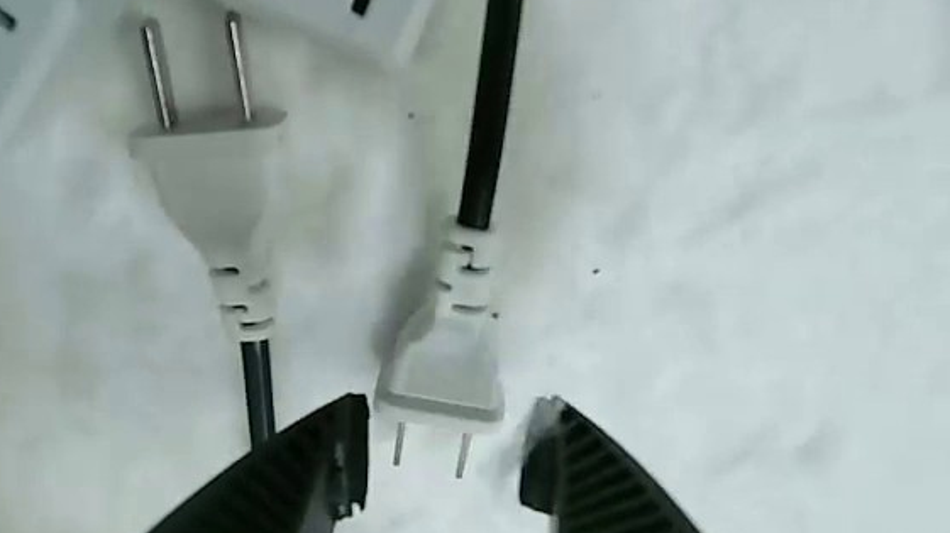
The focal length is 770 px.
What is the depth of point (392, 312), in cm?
14.5
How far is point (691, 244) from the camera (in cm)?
13.9
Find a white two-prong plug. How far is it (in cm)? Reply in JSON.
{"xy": [439, 379], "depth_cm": 14.4}
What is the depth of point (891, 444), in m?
0.16
